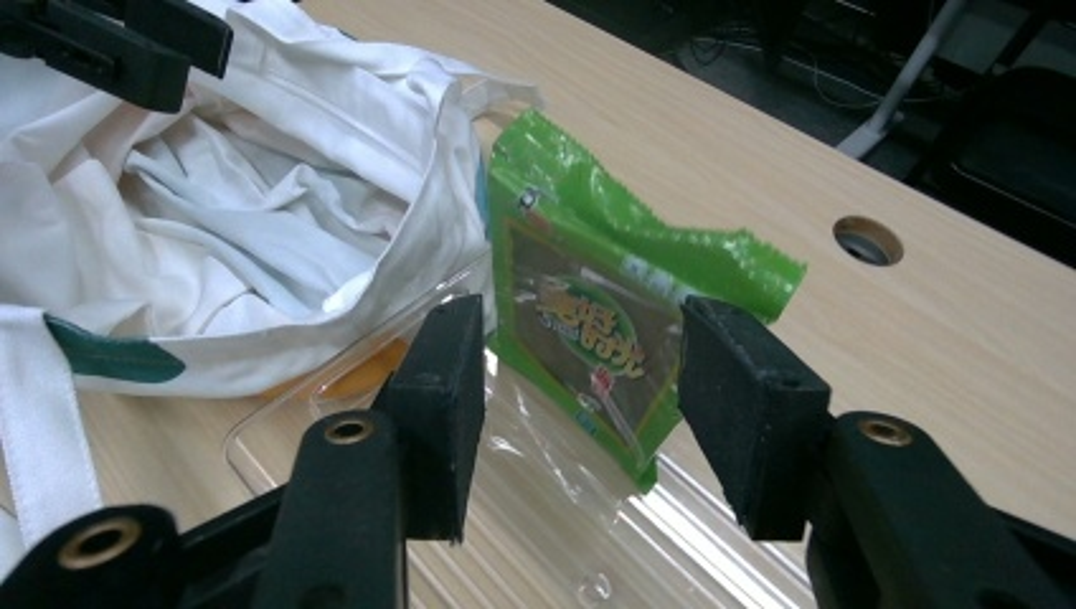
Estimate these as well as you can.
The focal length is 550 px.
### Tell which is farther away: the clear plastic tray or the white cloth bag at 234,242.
The white cloth bag

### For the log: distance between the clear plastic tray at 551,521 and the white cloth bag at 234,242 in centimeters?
About 24.3 cm

